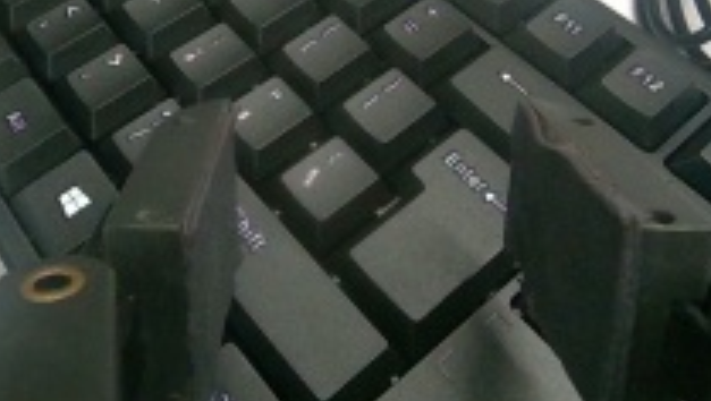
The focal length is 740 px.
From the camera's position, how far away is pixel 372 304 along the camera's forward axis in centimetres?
12.6

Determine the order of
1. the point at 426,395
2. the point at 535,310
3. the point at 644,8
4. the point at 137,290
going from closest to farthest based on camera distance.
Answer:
the point at 137,290
the point at 535,310
the point at 426,395
the point at 644,8

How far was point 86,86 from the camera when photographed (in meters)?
0.144

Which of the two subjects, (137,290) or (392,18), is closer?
(137,290)

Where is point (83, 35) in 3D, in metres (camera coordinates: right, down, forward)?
(-0.058, -0.035, 0.151)

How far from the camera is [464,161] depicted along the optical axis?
0.444ft

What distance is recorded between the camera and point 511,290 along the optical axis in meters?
0.128

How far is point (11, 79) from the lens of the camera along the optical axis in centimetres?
14.7

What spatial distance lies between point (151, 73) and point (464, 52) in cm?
6.6

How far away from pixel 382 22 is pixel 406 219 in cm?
4.9

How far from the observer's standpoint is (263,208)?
13.1cm

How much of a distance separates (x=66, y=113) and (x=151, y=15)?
2.7 cm

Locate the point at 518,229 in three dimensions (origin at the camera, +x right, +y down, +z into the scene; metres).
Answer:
(0.021, 0.004, 0.099)

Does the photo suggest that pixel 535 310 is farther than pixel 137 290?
Yes

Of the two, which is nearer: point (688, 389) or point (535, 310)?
point (688, 389)

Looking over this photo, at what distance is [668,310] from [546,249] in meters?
0.019

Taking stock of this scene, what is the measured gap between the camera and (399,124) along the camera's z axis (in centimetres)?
13.9

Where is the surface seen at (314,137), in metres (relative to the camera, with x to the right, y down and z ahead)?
(-0.008, -0.012, 0.142)

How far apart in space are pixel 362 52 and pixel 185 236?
0.279 ft

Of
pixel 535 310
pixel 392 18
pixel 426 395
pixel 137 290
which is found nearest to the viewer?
pixel 137 290

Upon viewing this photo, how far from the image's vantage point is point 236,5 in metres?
0.154

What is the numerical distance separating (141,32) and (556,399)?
0.105 meters

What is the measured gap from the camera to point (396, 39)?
14.9 cm
